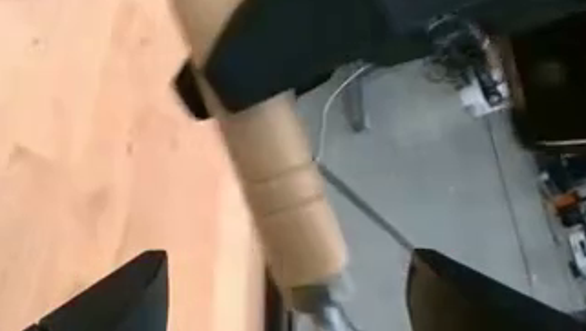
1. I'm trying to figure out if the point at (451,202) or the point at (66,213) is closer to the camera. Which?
the point at (66,213)
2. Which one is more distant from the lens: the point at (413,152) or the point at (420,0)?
the point at (413,152)
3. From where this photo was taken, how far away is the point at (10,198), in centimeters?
33cm
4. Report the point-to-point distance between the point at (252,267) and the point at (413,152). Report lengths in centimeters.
330cm
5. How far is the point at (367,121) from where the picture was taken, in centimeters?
328cm
